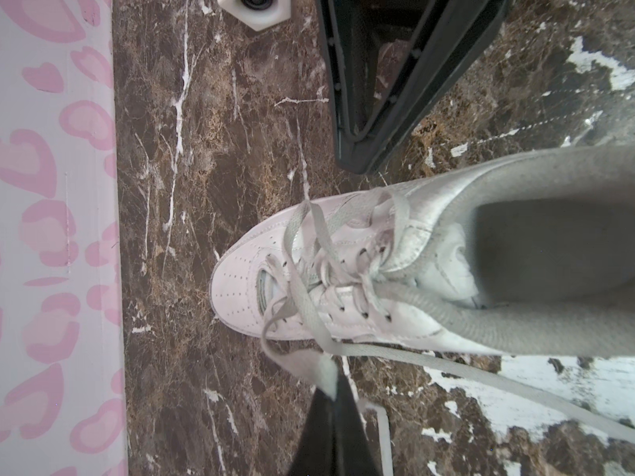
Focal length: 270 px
need distance the spot at (145, 275) to the spot at (412, 355)
(1) 18 cm
(2) 32 cm
(3) 10 cm
2
need distance the spot at (98, 378) to the spot at (360, 438)
(1) 45 cm
(2) 93 cm
(3) 392 cm
(4) 191 cm
1
need distance the spot at (118, 84) to the spot at (434, 271)
(1) 44 cm
(2) 31 cm
1
The spot at (401, 295) or the spot at (412, 355), farther from camera?
(1) the spot at (412, 355)
(2) the spot at (401, 295)
1
